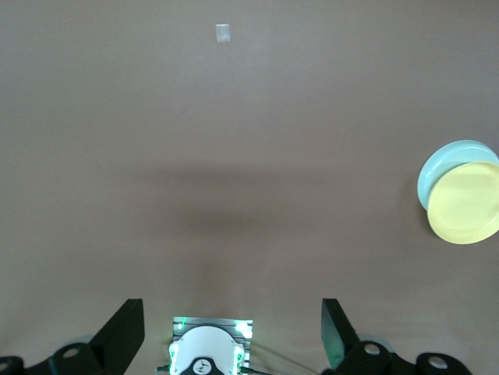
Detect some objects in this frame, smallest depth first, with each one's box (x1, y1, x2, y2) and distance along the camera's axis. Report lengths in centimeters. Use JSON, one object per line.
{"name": "light blue plate", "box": [417, 140, 499, 209], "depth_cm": 61.7}
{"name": "yellow plate", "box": [427, 162, 499, 244], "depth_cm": 65.0}

